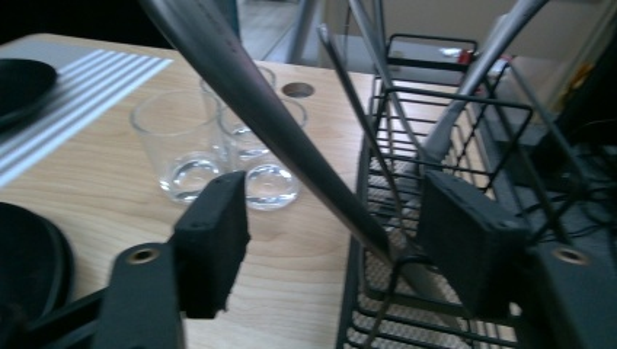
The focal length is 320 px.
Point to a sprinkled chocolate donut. No sprinkled chocolate donut in view.
